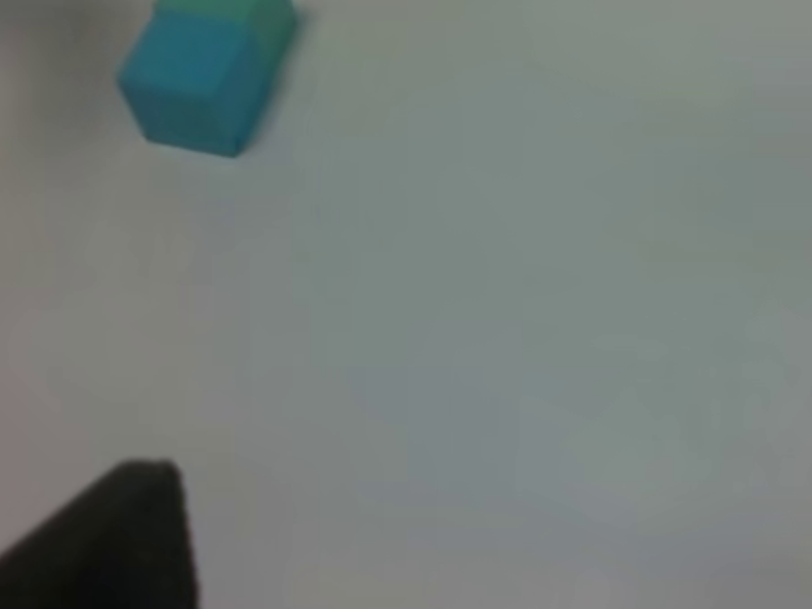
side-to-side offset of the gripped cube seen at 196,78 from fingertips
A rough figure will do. Something like 12 cm to the left.
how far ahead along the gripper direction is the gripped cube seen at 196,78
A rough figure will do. 30 cm forward.
